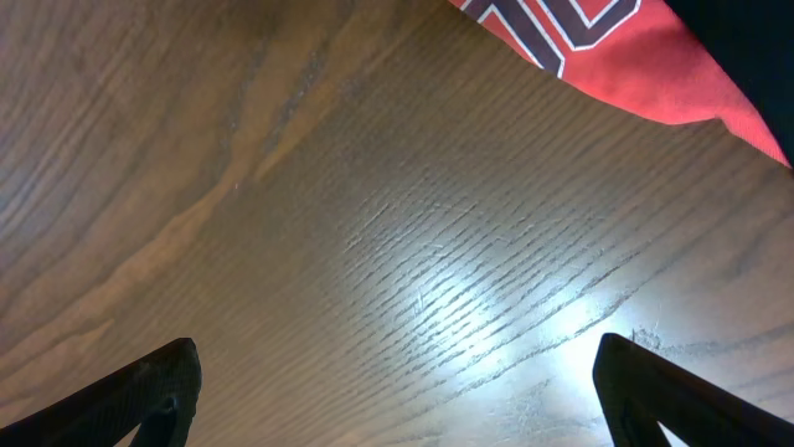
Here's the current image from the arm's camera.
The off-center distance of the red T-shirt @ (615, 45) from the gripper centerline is 8.6 cm right.
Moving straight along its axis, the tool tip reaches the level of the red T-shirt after 9.8 cm.
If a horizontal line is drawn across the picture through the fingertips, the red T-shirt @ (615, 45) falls above it.
